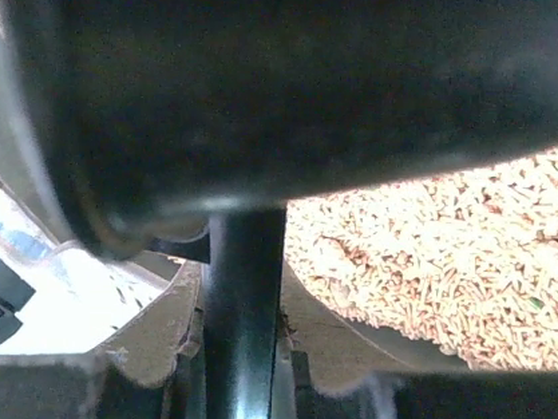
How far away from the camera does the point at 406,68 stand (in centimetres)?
5.1

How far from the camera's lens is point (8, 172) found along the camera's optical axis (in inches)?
7.92

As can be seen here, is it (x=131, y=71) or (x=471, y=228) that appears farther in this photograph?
(x=471, y=228)

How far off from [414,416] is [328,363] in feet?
0.140

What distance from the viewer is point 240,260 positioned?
0.081 meters

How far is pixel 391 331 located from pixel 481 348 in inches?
1.40

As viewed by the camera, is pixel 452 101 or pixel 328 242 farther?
pixel 328 242

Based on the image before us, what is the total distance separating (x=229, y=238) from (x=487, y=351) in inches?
5.68

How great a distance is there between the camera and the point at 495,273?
169 millimetres

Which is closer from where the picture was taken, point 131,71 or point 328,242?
point 131,71

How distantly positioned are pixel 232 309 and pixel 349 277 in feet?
0.403

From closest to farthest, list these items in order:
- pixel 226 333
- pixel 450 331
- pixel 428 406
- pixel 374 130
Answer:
pixel 428 406 < pixel 374 130 < pixel 226 333 < pixel 450 331

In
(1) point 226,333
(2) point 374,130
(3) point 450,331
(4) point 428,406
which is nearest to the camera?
(4) point 428,406

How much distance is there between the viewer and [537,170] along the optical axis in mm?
132

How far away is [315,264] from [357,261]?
0.018 meters

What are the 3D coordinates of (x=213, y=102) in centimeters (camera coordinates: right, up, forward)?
(-0.6, 1.0, 5.0)

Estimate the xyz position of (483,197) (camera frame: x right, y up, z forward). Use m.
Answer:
(0.057, 0.003, 0.149)

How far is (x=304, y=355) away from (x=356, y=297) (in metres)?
0.133

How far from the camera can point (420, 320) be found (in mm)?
200

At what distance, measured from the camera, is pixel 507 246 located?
0.519ft

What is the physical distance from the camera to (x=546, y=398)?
3.5cm

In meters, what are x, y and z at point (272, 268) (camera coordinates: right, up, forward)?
(-0.001, -0.009, 0.085)

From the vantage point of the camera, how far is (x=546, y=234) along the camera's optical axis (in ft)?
0.479
